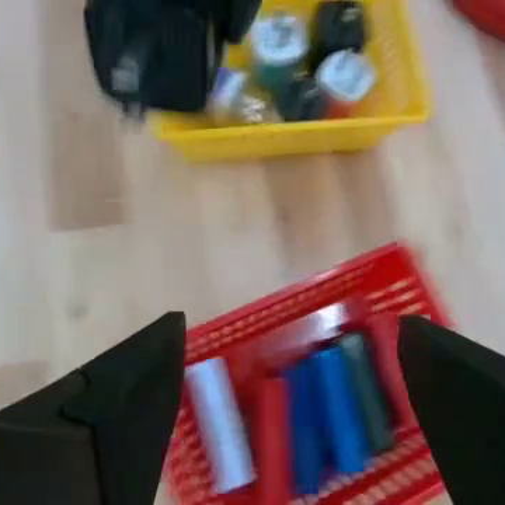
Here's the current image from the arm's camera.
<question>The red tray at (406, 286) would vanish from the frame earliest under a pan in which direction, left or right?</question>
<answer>Left.</answer>
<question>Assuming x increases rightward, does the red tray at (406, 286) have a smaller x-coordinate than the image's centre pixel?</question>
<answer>No.</answer>
